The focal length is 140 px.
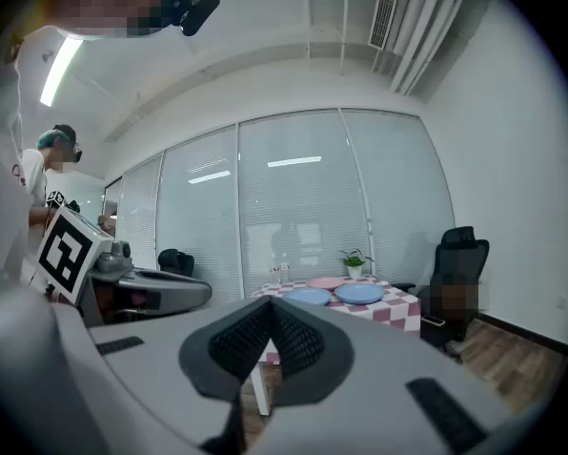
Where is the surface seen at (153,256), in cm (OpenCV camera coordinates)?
(-147.5, 32.8, 126.2)

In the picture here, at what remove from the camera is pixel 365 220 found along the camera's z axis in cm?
110.6

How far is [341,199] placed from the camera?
1.14m

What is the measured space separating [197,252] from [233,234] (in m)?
0.41

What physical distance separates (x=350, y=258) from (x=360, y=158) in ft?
2.87

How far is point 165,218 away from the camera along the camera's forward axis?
4.217ft

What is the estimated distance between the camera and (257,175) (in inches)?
48.04

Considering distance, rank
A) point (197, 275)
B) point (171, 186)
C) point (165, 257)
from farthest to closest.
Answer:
point (171, 186) > point (197, 275) > point (165, 257)

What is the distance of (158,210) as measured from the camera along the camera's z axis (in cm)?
130.5

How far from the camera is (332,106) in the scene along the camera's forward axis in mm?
1212

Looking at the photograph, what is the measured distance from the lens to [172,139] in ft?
4.49

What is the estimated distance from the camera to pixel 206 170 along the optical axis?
4.192ft

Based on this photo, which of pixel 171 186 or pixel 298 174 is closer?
pixel 298 174

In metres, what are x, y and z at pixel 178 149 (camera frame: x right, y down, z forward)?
(-1.261, -0.955, 1.359)

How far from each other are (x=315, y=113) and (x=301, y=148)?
1.564 feet

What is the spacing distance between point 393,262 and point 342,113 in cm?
150.0

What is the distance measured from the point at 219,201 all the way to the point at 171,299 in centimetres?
125.2

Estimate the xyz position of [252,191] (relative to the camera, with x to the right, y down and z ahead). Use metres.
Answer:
(-0.277, -0.317, 1.212)

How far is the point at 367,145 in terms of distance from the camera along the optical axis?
3.787ft

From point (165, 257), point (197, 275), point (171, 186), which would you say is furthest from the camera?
point (171, 186)

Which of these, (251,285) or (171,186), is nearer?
(251,285)

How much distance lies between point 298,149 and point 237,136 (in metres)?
0.64

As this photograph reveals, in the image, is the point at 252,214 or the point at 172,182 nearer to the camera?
the point at 252,214
